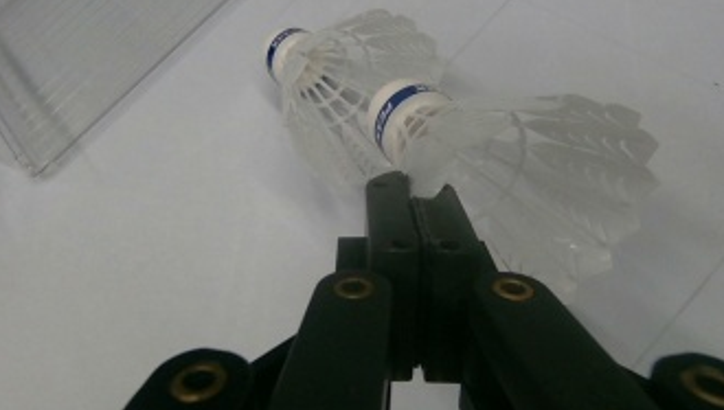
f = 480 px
> distance from camera to pixel column 503, row 356? Answer in a sentence.
I'd estimate 6.2 centimeters.
> the depth at pixel column 551, row 69? Tell me briefly.
Approximately 18.5 centimeters.
> Are the camera and pixel column 665, row 123 more than 10 centimeters apart?
yes
> Of pixel column 380, row 277 and pixel column 108, row 49, which is a longer way from the camera? Tell me briefly.
Looks like pixel column 108, row 49.
> What's the distance from my viewpoint to pixel column 209, row 154? Tell me briefly.
About 21.6 centimeters.
> I need the actual distance from pixel column 108, row 49 to pixel column 503, row 356, not the on-screen one. Tell me briefly.
About 27.6 centimeters apart.
